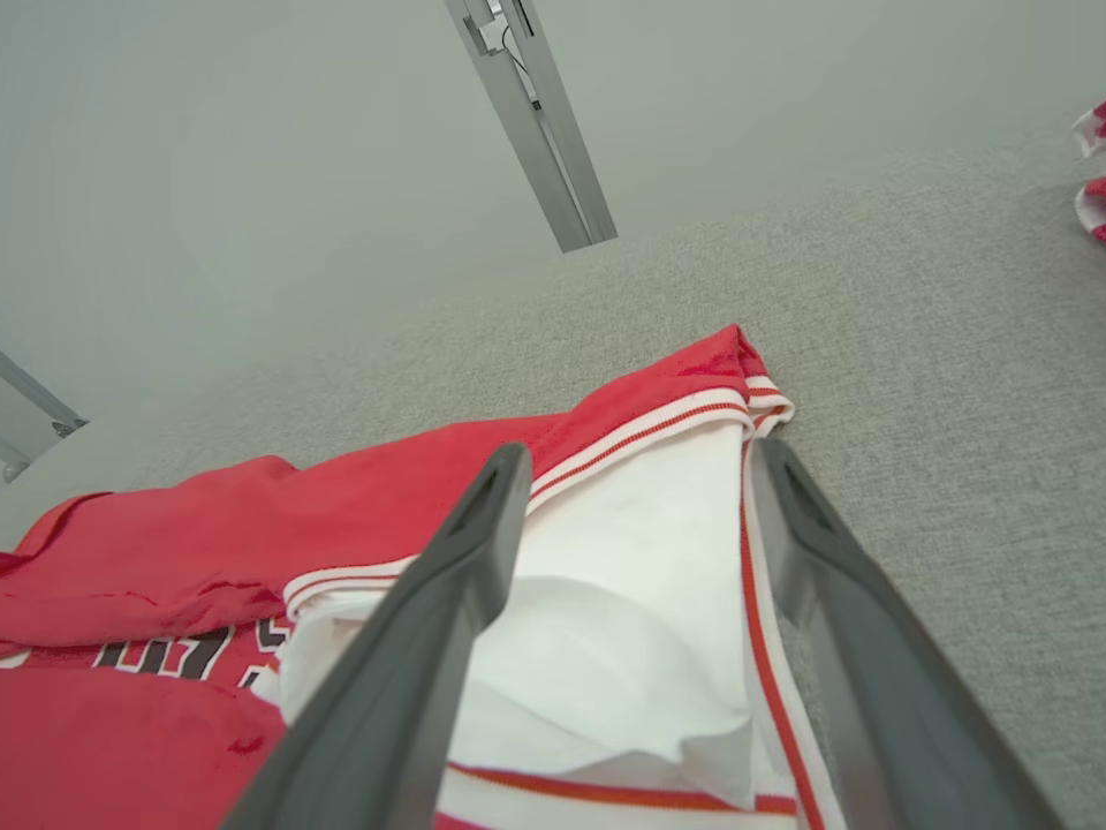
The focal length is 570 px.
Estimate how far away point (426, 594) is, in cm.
7.6
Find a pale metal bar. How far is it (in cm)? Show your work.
Pixel: (524, 114)
Edges: (505, 130), (569, 101)
Apparent span = √((569 - 505)² + (130 - 101)²) = 70 px
Real span ≈ 7.7 cm
Depth = focal length · real span / apparent span = 570 · 7.7 / 70 = 62.7 cm
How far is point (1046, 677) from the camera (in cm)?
12.5
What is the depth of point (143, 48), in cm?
58.4
